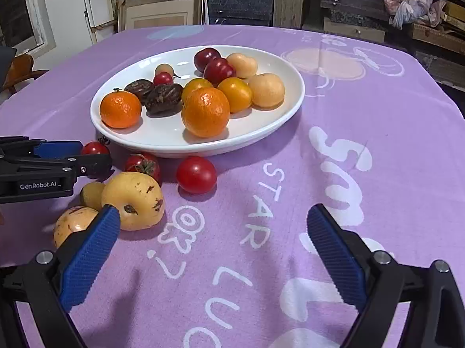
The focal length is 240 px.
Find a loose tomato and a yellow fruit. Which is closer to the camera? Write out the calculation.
Loose tomato: pixel (196, 175), depth ≈ 18.5 cm
Yellow fruit: pixel (134, 201), depth ≈ 15.4 cm
Comparison: 15.4 < 18.5
Closer to the camera: yellow fruit
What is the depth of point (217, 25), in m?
0.655
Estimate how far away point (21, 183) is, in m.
0.118
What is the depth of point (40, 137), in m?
0.289
